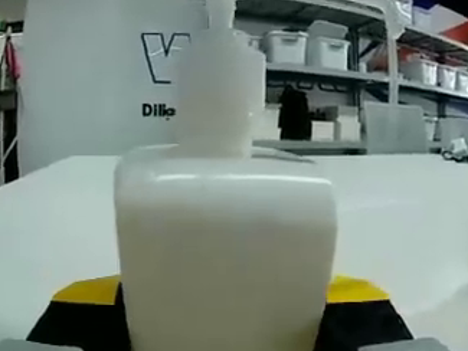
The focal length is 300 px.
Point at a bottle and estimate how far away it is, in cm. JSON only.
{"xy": [225, 230], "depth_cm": 7.0}
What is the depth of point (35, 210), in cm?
34.3
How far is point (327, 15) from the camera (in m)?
2.30
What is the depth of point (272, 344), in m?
0.07
